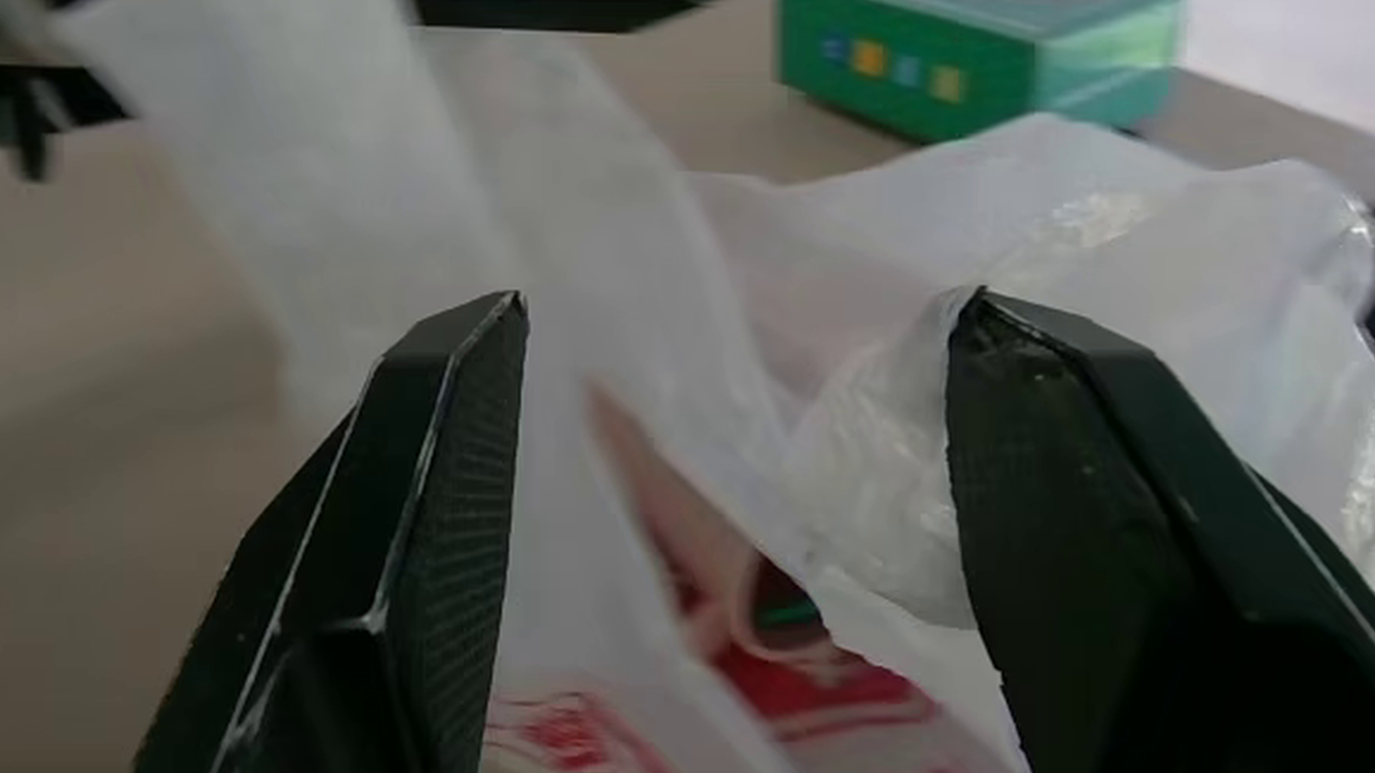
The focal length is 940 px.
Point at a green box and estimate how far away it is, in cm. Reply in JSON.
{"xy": [974, 34], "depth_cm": 44.9}
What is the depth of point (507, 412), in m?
0.092
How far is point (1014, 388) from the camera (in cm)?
8.1
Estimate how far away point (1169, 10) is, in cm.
48.2
